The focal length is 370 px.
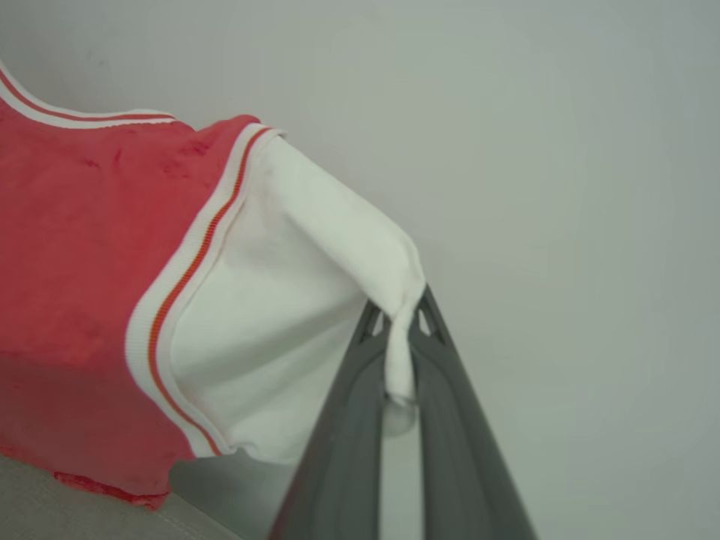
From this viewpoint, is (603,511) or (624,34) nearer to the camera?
(624,34)

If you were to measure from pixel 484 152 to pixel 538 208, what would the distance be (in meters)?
0.050

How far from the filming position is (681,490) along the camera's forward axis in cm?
30.1

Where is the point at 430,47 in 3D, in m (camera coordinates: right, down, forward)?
(0.042, -0.136, 0.217)

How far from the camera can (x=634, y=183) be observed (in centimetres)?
19.5

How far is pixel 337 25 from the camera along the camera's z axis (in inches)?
8.83

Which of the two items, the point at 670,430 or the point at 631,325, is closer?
the point at 631,325

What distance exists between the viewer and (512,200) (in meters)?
0.235

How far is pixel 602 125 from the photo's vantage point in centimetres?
18.9

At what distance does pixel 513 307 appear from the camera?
0.270 metres

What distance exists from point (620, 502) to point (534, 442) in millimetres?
116

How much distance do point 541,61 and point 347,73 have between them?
116 mm

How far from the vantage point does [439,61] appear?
21.7cm

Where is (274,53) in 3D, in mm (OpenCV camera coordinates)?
(-55, -141, 240)

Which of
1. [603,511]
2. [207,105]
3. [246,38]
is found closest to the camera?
[246,38]

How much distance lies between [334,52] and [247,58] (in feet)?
0.196

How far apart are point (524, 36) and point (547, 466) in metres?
0.351

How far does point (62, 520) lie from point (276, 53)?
398 millimetres

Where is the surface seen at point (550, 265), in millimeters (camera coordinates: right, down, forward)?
(134, -3, 247)

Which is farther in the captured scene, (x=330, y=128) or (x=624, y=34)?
(x=330, y=128)

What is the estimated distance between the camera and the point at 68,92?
11.35 inches

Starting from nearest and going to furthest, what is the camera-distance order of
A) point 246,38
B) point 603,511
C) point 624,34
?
point 624,34 → point 246,38 → point 603,511

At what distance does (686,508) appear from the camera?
0.308 m
